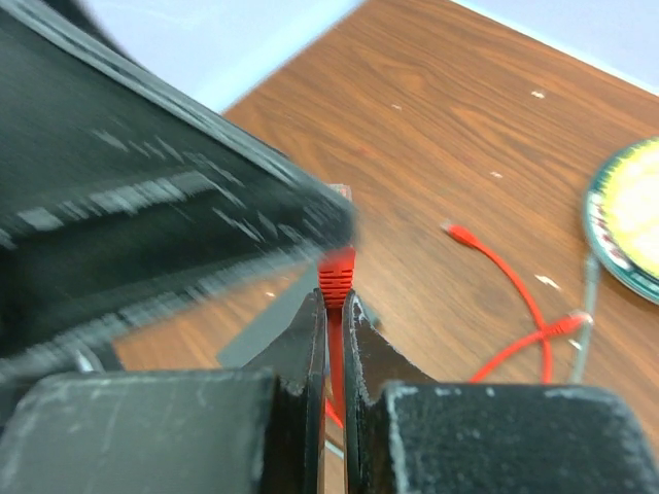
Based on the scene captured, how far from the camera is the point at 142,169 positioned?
0.07m

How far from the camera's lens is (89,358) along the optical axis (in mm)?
507

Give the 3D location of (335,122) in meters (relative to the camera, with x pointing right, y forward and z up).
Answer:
(-0.004, 0.582, 0.187)

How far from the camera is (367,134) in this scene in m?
0.56

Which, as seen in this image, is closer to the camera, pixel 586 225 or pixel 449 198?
pixel 586 225

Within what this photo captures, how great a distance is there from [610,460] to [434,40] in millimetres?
679

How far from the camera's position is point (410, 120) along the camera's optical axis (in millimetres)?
552

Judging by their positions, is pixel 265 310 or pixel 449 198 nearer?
pixel 265 310

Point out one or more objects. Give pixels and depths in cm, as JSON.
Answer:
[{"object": "plug", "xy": [337, 270], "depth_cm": 14.0}]

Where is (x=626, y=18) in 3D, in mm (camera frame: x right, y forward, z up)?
(332, 461, 271)

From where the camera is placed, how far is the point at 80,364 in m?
0.50

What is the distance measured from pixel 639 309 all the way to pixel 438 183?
248 millimetres

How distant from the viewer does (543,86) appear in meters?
0.53

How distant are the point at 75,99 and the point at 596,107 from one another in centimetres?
58.4

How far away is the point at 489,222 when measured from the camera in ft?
1.53

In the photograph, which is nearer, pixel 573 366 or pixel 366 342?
pixel 366 342

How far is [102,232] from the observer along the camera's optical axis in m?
0.07

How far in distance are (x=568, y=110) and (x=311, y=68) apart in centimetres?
37.8
